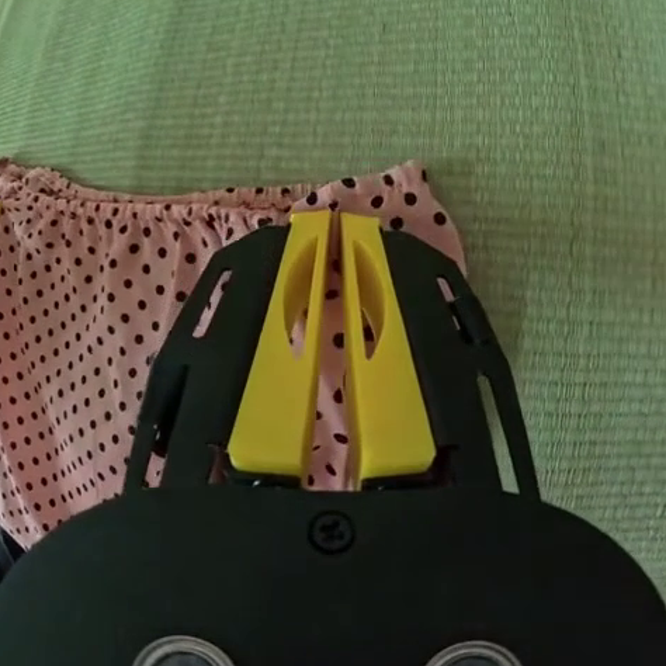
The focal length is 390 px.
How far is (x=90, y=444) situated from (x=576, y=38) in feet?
1.697

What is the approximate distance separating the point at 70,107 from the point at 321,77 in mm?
309

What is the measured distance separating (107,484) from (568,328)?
0.391 m

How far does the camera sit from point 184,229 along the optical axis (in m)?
0.272

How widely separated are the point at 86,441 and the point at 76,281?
15.1cm

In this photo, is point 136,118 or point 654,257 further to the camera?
point 136,118

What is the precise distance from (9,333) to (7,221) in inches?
4.94

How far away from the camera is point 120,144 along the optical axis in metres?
0.307

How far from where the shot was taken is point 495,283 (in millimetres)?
227

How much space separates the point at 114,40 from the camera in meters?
0.303

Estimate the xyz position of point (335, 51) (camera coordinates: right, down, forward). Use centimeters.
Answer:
(0.1, -20.3, 23.7)

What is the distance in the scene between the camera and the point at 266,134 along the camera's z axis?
0.260 metres

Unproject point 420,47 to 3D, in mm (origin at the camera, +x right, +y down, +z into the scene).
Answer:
(63, -193, 218)

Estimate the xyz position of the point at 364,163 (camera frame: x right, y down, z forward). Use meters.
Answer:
(0.021, -0.111, 0.243)

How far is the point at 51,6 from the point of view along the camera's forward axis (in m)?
0.337

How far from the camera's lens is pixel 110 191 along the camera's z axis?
1.022ft

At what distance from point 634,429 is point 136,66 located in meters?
0.509

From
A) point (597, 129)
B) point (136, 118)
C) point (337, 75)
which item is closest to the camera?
point (597, 129)

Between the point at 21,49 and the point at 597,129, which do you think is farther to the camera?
the point at 21,49

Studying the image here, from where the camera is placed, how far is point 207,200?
26.9 centimetres

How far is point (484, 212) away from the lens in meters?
0.224

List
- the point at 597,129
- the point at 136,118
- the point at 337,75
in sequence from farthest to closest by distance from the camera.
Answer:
the point at 136,118, the point at 337,75, the point at 597,129
